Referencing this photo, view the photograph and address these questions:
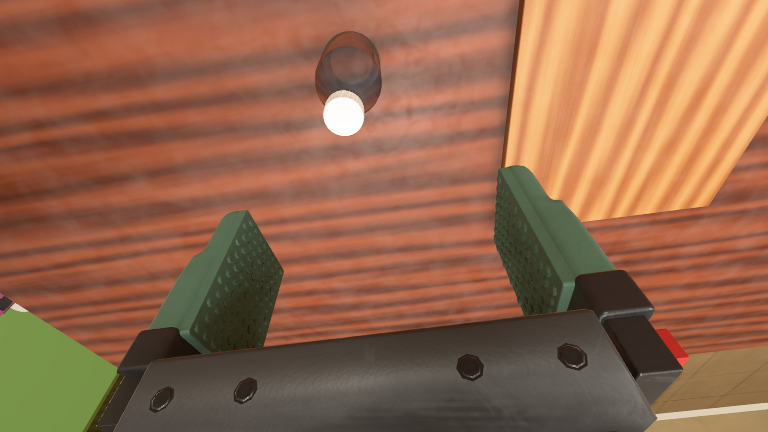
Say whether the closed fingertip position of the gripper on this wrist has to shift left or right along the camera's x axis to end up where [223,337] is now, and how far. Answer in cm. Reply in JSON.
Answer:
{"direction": "left", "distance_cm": 4.6}

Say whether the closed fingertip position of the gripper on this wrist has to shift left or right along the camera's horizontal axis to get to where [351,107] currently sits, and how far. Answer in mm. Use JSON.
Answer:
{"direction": "left", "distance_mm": 22}

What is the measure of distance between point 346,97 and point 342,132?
0.028 meters

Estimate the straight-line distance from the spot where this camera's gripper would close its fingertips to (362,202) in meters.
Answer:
0.376

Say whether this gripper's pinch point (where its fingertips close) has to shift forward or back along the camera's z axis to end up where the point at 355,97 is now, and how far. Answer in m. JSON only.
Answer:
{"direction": "forward", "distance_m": 0.119}

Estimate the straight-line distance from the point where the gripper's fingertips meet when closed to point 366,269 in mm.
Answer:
487

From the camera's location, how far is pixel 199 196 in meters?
0.486

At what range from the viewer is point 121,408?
0.072 metres

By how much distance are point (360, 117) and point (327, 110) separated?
26mm

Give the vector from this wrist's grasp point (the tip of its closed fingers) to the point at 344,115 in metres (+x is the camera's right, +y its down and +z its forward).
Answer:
(-0.028, -0.082, 0.118)

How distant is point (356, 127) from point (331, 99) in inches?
1.11

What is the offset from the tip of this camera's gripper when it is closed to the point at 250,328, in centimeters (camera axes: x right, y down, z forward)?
(-4.4, 3.5, -1.9)

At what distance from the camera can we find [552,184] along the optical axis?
0.477 m

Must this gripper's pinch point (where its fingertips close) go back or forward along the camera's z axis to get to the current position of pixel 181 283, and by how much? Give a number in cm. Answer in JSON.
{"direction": "back", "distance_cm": 3.4}

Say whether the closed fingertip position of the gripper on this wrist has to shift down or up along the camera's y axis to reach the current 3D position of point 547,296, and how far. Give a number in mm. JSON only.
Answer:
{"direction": "down", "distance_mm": 17}

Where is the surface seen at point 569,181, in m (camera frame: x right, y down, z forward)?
(0.276, -0.051, 0.475)

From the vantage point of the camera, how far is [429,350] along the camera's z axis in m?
0.062

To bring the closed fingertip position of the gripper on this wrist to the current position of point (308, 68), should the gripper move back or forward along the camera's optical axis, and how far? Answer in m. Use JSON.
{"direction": "forward", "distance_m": 0.244}

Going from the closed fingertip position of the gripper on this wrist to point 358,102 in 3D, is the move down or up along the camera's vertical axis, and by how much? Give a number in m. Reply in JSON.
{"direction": "up", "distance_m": 0.092}

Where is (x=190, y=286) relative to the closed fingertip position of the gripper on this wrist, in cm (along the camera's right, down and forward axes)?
(-5.5, 1.7, -3.6)
